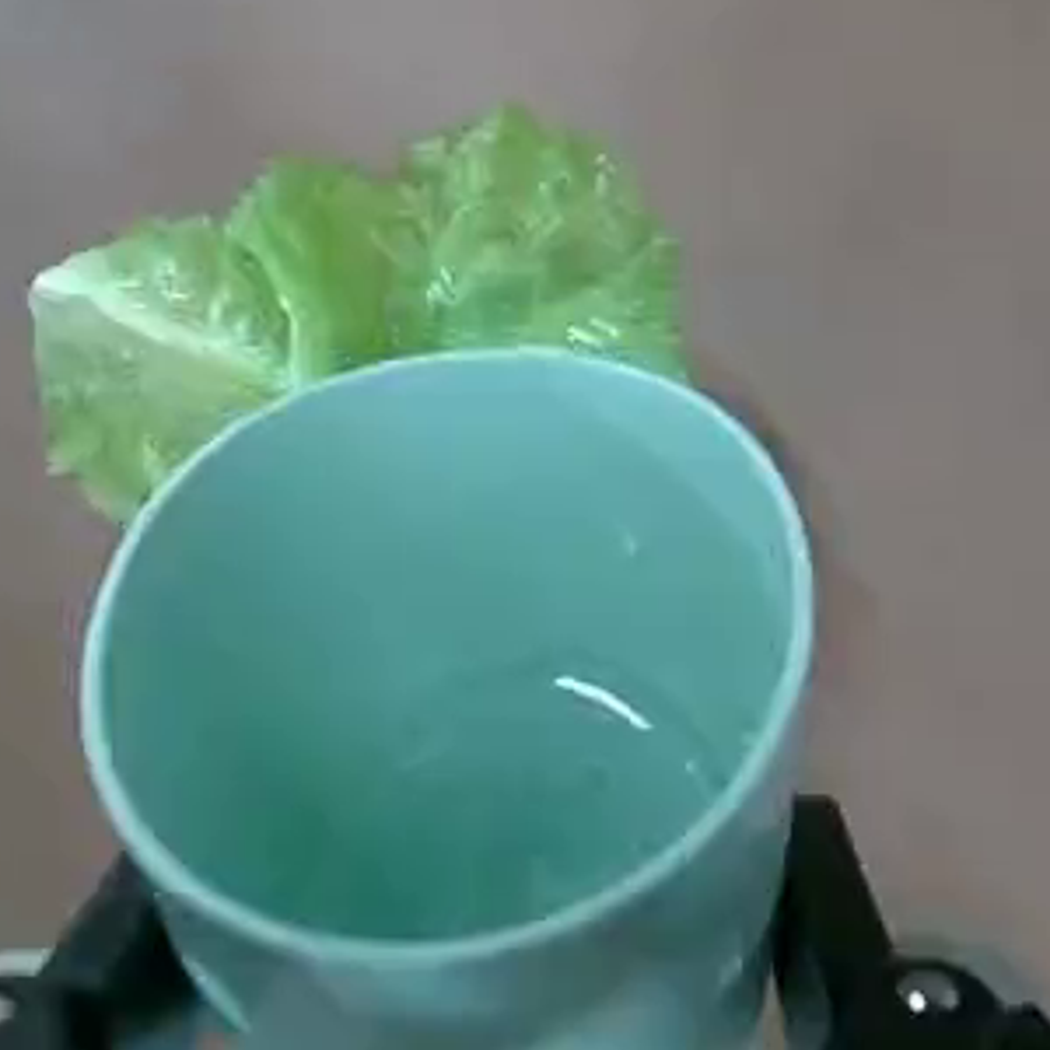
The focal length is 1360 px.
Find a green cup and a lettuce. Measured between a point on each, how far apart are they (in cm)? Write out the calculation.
Green cup: at (453, 729), depth: about 17.5 cm
Lettuce: at (348, 295), depth: about 29.5 cm
Difference in the image plane: about 7.1 cm
Depth difference = 29.5 - 17.5 = 12.0 cm
Distance = sqrt(difference in the image plane^2 + depth difference^2) = sqrt(7.1^2 + 12.0^2) = 13.9 cm
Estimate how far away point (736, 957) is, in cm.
12.2
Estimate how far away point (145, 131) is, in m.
0.440
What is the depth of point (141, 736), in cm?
13.1
